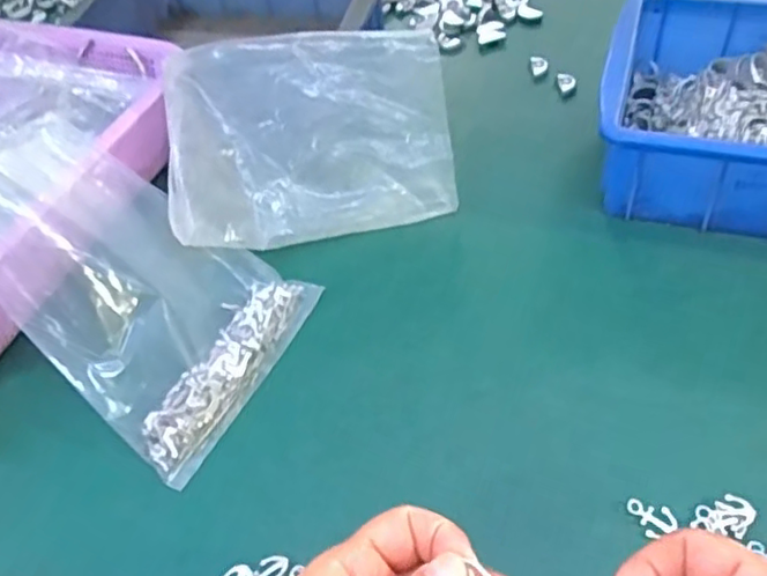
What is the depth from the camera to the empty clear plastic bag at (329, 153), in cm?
46.0
